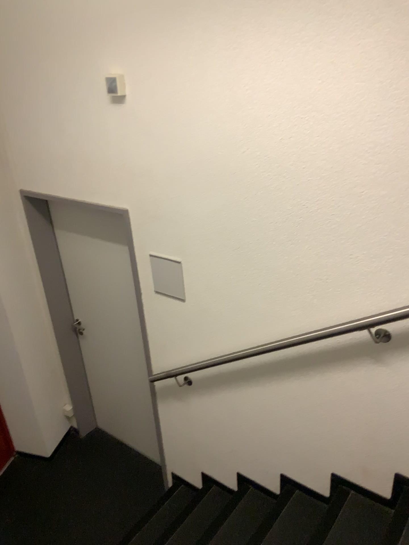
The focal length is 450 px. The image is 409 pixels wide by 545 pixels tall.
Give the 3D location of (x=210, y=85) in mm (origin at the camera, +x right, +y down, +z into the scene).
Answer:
(28, -694, 1727)

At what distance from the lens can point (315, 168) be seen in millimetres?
1594

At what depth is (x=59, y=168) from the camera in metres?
2.52

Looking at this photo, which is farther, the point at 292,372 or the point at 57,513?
the point at 57,513

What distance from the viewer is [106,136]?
2.18 meters

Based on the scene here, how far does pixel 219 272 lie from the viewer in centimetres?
206

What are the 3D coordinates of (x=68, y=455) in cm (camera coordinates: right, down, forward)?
(-103, 144, 344)

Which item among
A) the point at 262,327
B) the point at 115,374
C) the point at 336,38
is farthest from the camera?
the point at 115,374

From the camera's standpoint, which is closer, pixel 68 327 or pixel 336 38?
pixel 336 38

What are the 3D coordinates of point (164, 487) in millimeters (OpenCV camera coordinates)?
(-266, 1487, 3035)

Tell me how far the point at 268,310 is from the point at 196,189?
616 millimetres

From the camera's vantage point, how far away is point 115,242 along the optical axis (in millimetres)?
2689

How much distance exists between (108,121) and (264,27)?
0.91 m

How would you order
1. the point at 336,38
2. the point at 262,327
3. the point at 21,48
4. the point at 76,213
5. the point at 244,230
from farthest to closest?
1. the point at 76,213
2. the point at 21,48
3. the point at 262,327
4. the point at 244,230
5. the point at 336,38

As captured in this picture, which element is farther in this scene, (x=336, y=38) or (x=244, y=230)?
(x=244, y=230)

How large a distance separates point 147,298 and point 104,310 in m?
0.71

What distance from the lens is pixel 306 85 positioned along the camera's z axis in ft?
4.93

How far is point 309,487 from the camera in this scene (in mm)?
2219

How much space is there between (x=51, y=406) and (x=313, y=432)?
2151 millimetres

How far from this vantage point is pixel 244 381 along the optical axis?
88.2 inches

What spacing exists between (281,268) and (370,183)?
514mm

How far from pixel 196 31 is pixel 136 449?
287 cm

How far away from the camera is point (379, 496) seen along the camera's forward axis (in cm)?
194
